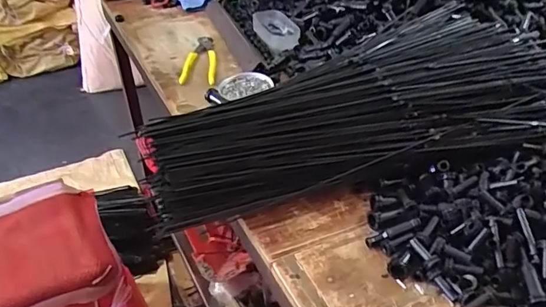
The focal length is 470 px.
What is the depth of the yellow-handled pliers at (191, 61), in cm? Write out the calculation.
Opposite edges: (209, 37), (209, 86)
True span across the line of sight ≈ 9.2 cm
Apparent span = 86 - 37 = 49 px
Distance = focal length * true span / apparent span = 470 * 9.2 / 49 = 88.2 cm
